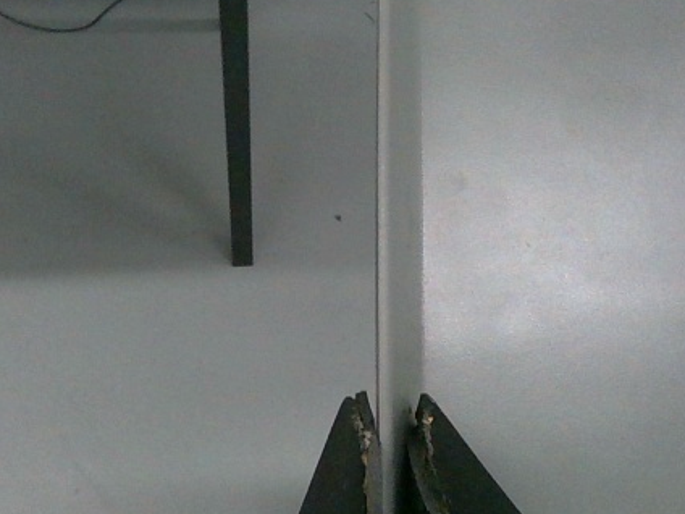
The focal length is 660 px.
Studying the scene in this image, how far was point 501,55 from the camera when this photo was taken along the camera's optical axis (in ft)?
0.412

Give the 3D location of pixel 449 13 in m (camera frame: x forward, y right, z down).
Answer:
(0.136, 0.022, -0.050)

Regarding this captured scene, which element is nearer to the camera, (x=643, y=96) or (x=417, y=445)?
(x=417, y=445)

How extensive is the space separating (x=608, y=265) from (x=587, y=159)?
0.019 meters

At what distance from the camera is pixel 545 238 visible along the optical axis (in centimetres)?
11.3

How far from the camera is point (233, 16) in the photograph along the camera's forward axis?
0.785 meters

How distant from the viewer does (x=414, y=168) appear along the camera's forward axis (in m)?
0.128

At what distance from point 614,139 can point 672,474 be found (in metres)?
0.057

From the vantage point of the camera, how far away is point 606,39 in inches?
4.83

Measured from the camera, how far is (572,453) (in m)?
0.105

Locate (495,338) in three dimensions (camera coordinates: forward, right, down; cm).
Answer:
(11.3, 2.6, 1.4)

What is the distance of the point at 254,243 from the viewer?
1092mm

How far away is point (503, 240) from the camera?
0.115 m

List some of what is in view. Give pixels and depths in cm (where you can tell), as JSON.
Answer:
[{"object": "grey floor", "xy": [36, 408]}, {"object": "black table leg", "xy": [236, 67], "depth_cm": 82.5}]

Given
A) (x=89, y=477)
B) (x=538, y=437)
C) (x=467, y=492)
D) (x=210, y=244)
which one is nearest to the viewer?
(x=467, y=492)

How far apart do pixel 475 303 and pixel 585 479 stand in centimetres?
3.3

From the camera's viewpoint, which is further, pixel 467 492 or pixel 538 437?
pixel 538 437

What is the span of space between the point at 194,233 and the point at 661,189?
1.023 meters
